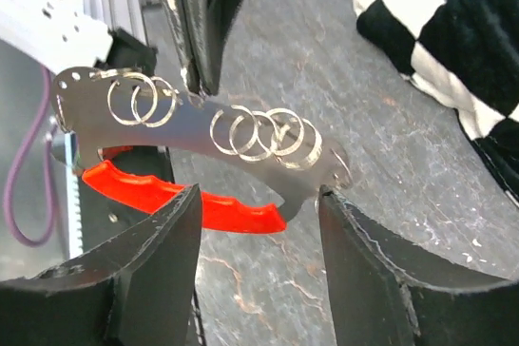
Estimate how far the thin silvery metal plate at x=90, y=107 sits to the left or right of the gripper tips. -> Left: 0.080 metres
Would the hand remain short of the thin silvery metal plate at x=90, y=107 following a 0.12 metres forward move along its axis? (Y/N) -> N
